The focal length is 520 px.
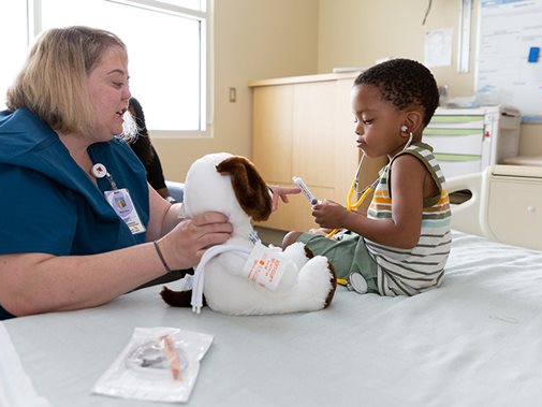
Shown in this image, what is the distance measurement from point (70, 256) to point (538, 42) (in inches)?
144

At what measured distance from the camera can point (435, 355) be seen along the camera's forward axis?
2.64ft

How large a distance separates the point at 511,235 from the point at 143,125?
58.5 inches

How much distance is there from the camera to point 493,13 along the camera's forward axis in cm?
376

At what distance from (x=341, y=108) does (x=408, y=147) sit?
248 cm

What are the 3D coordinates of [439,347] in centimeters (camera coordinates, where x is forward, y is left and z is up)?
(84, -27, -23)

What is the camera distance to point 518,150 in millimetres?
3675

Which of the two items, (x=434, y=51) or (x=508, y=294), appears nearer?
(x=508, y=294)

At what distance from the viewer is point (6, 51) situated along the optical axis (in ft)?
9.38

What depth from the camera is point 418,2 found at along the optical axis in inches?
161

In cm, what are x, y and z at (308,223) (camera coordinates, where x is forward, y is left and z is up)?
(379, -27, -15)

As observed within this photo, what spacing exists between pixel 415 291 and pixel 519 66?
3.10 metres

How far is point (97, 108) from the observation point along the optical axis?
1038 mm

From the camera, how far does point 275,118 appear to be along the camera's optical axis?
4061 mm

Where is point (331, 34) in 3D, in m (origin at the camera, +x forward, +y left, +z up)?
(4.66, -0.54, 1.51)

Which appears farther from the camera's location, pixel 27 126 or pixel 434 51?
pixel 434 51

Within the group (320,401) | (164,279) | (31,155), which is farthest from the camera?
(164,279)

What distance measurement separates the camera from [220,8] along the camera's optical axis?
3865 mm

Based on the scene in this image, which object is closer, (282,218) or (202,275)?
(202,275)

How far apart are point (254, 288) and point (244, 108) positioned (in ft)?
11.1

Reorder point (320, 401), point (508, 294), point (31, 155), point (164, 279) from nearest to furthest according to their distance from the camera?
point (320, 401), point (31, 155), point (508, 294), point (164, 279)

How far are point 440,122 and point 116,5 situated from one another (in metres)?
2.23

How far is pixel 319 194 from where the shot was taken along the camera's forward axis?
3848mm
